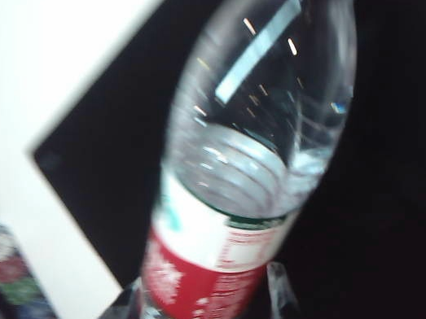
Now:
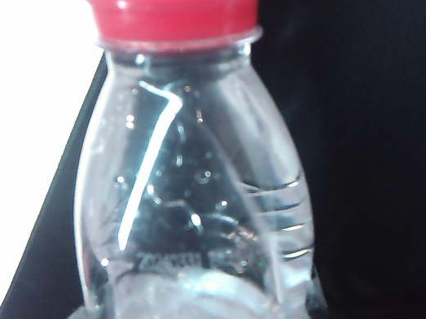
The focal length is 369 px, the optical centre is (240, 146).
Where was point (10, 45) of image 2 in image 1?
out of view
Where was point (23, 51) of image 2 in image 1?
out of view
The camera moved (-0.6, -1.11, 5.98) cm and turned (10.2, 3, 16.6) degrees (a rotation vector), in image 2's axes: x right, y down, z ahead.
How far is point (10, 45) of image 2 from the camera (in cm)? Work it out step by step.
Same point in image 1: out of view, so can't triangulate
Estimated depth: about 14.0 cm
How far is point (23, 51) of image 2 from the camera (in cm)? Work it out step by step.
Same point in image 1: out of view, so can't triangulate
Estimated depth: about 13.8 cm
